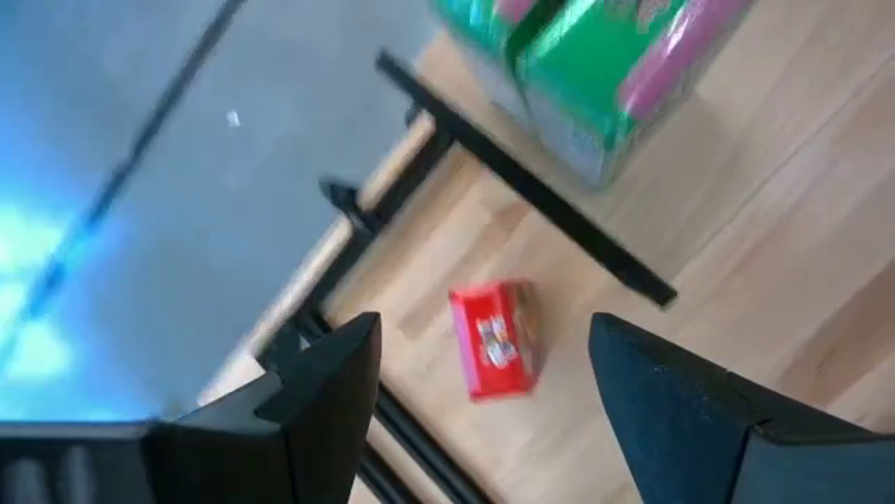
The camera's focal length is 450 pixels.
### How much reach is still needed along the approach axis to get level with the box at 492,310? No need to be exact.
16 centimeters

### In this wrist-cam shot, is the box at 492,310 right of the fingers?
yes

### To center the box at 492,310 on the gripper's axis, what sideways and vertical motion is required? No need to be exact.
right: 2 centimeters / down: 7 centimeters

